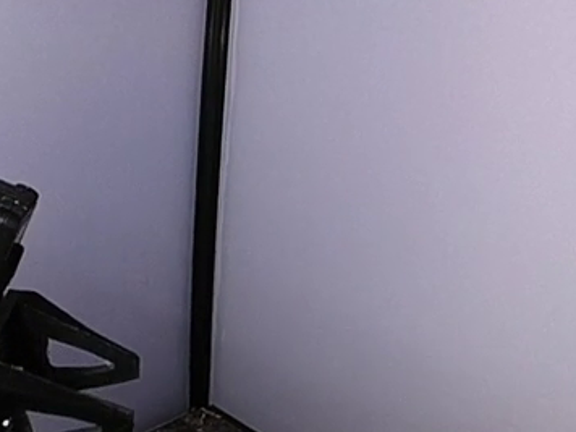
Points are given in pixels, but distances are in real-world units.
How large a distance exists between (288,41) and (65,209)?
0.42 metres

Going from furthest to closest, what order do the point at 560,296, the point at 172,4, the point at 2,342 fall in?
the point at 172,4
the point at 560,296
the point at 2,342

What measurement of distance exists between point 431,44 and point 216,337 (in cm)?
65.3

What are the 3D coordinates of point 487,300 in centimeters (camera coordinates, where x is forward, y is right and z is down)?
(67.0, 25.5, 10.3)

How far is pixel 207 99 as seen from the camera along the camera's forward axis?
91.9cm

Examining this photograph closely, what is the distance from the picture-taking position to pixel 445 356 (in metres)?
0.72

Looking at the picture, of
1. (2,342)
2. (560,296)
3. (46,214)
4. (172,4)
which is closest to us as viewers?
(2,342)

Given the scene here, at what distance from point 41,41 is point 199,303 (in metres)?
0.55

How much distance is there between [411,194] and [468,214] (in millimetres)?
84

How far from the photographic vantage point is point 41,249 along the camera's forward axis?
74.5 centimetres

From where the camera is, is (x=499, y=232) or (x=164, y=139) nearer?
(x=499, y=232)

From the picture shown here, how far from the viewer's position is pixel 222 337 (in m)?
1.01

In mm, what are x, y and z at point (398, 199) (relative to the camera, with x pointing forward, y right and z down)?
(739, 149, -23)

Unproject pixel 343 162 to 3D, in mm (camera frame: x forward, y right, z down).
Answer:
(789, 80, -76)

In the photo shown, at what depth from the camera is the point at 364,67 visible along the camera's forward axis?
74.3 centimetres

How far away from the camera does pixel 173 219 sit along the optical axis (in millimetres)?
939

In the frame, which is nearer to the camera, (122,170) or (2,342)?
(2,342)

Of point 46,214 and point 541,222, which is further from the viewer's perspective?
point 46,214

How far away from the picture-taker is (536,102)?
1.961 ft

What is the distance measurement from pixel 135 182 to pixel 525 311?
60.4 centimetres

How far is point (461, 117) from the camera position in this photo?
26.06 inches

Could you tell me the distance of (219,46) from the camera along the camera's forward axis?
0.90m

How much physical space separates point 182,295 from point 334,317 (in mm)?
307
